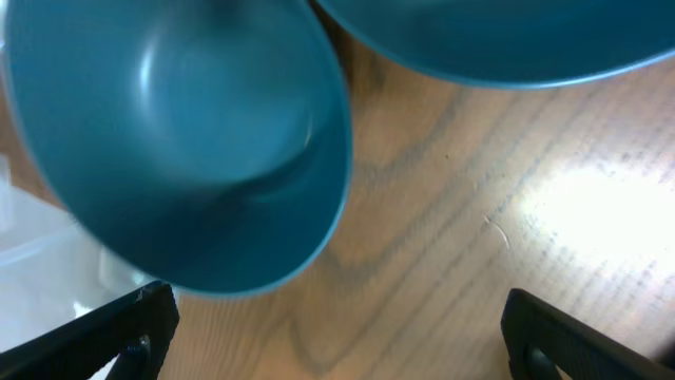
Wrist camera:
(1) I'm trying to aim at the blue bowl @ column 176, row 96 — tell me the sideways and up/down shift.
Solution: 3.8 inches to the left / 1.4 inches up.
(2) Does the TCP fall short of the blue bowl @ column 176, row 96 after 3 inches along its heading? (yes/no)
Solution: Yes.
